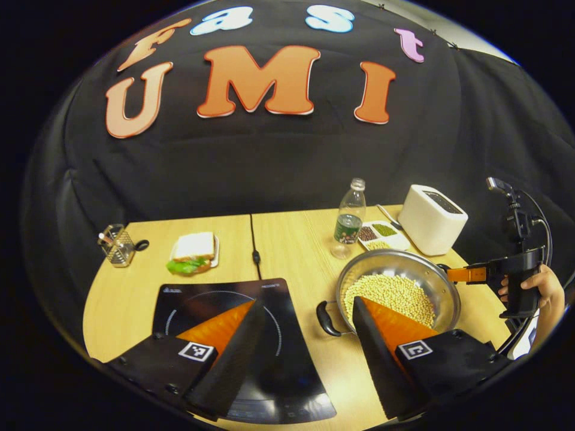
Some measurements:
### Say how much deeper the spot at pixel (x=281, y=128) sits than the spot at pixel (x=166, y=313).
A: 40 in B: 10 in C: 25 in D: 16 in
B

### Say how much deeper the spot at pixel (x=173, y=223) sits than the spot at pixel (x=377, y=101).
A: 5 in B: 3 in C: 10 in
A

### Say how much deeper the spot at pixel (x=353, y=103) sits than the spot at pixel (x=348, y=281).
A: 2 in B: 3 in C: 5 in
C

